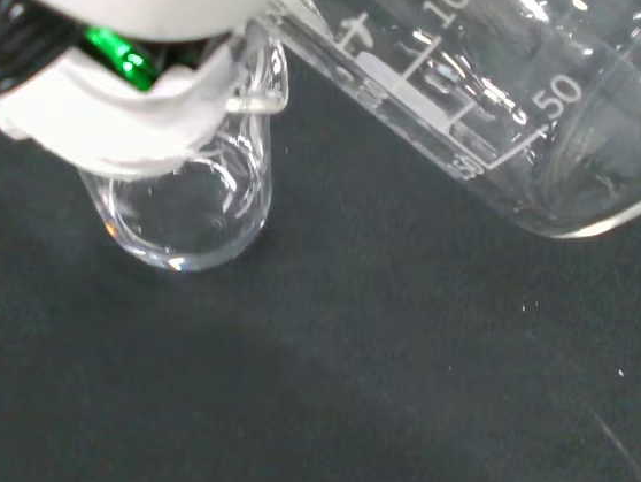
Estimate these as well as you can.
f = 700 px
**Question:** Distance of the cloth at (373, 408) from the lens?
A: 466 mm B: 889 mm C: 128 mm D: 244 mm
**Answer:** D

**Question:** For this image, determine the depth of the spot at (70, 305).
A: 152 mm B: 695 mm C: 419 mm D: 252 mm
**Answer:** D

**Question:** What's the depth of the spot at (577, 437) in this frame?
A: 139 mm B: 245 mm
**Answer:** B

**Question:** Say the depth of the spot at (94, 475).
A: 107 mm B: 51 mm C: 24 mm D: 228 mm
**Answer:** D

**Question:** Guess how far the spot at (603, 321) is from the lens.
A: 144 mm B: 266 mm
**Answer:** B

